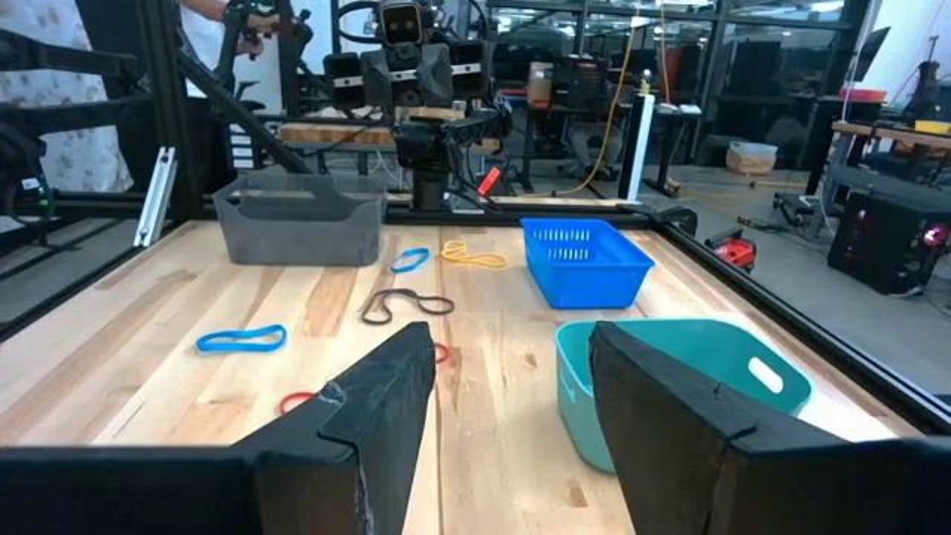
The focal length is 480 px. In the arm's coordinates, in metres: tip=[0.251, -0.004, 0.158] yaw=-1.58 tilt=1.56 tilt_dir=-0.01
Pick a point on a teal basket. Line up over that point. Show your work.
Teal basket: pixel (711, 344)
Where the gripper would land: below the picture
Gap right in the picture ≈ 0.184 m
Gap up in the picture ≈ 0.232 m
Picture right, in the arm's axes = (cos(yaw), sin(yaw)) = (cos(-1.58), sin(-1.58)) = (-0.009, -1.000)
Picture up, in the arm's axes = (-sin(yaw), cos(yaw)) = (1.000, -0.009)
Move = gap right · picture right + gap up · picture up = 0.184 · (-0.009, -1.000) + 0.232 · (1.000, -0.009) = (0.230, -0.186) m
New position = tip + move = (0.251, -0.004) + (0.230, -0.186) = (0.481, -0.190) m
Distance to move = √(0.230² + (-0.186)²) = 0.296 m
Lined up before the move (within 0.02 m)? 0.296 ≥ 0.02, so no
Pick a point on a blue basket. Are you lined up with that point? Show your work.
Blue basket: pixel (589, 268)
Where the gripper would land: below the picture
Gap right in the picture ≈ 0.113 m
Gap up in the picture ≈ 0.350 m
Picture right, in the arm's axes = (cos(yaw), sin(yaw)) = (cos(-1.58), sin(-1.58)) = (-0.009, -1.000)
Picture up, in the arm's axes = (-sin(yaw), cos(yaw)) = (1.000, -0.009)
Move = gap right · picture right + gap up · picture up = 0.113 · (-0.009, -1.000) + 0.350 · (1.000, -0.009) = (0.349, -0.116) m
New position = tip + move = (0.251, -0.004) + (0.349, -0.116) = (0.600, -0.120) m
Distance to move = √(0.349² + (-0.116)²) = 0.368 m
Lined up (within 0.02 m)? 0.368 ≥ 0.02, so no
